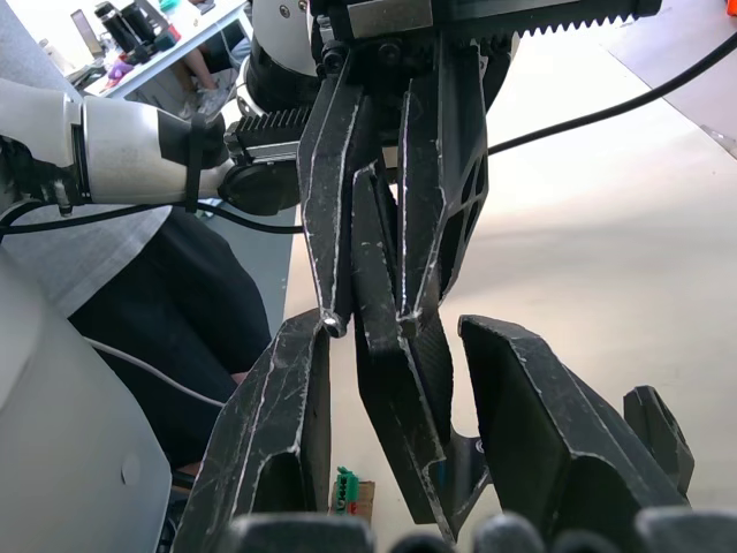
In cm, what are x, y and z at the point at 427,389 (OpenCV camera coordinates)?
(1.0, 2.0, 7.6)

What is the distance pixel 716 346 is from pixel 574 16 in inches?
8.26

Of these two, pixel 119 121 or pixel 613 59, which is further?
pixel 613 59

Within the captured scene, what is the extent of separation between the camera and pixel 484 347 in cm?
7.9

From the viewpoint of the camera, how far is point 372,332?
73 millimetres

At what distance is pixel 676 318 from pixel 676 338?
0.013m

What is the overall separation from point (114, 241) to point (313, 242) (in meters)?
0.677

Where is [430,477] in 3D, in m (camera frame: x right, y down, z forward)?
(0.012, 0.039, 0.086)

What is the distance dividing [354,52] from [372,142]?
0.024 m

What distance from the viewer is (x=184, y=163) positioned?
0.282m

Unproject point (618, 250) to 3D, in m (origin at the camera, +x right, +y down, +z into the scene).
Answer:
(0.162, -0.015, 0.288)

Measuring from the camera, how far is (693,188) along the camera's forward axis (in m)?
0.298

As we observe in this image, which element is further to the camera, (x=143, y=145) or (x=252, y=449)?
(x=143, y=145)

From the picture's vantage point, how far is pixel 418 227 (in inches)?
3.06

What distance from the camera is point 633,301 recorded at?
10.27 inches

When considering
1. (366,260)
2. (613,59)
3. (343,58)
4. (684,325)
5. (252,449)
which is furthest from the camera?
(613,59)

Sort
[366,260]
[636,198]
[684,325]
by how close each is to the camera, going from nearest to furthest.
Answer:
[366,260]
[684,325]
[636,198]

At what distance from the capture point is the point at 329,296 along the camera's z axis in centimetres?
7.4

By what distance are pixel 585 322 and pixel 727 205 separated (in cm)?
12.4

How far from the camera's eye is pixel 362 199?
0.280 feet

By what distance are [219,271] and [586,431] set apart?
813 millimetres

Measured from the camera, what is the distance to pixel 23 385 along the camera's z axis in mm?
220

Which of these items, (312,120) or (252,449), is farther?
(312,120)
